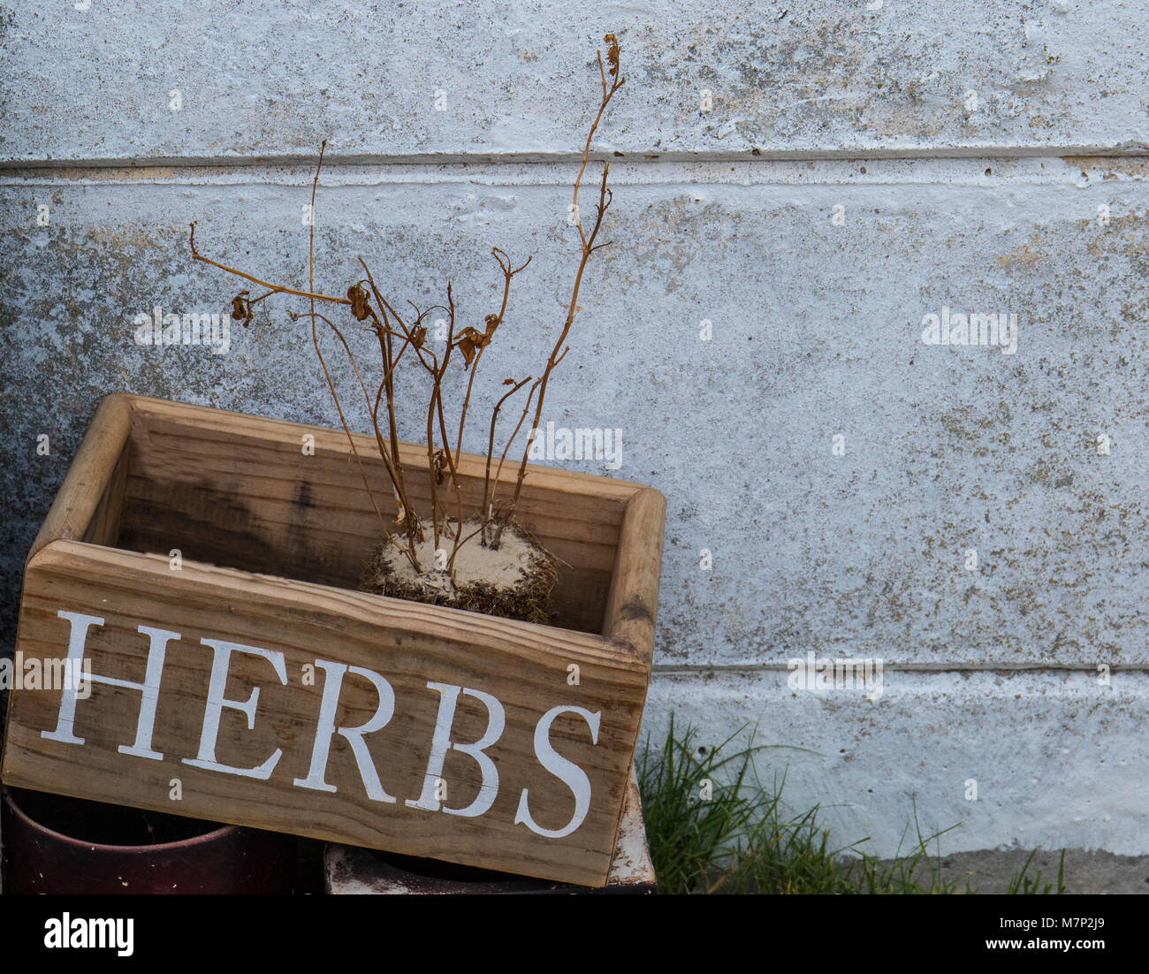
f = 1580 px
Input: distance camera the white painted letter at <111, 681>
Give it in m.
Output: 0.711 m
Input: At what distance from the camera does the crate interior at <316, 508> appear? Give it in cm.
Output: 82.1 cm
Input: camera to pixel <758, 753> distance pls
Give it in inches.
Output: 36.3 in
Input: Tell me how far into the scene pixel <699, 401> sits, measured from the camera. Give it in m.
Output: 0.878 m
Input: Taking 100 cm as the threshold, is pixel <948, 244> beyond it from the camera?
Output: no
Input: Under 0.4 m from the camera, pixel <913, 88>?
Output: no
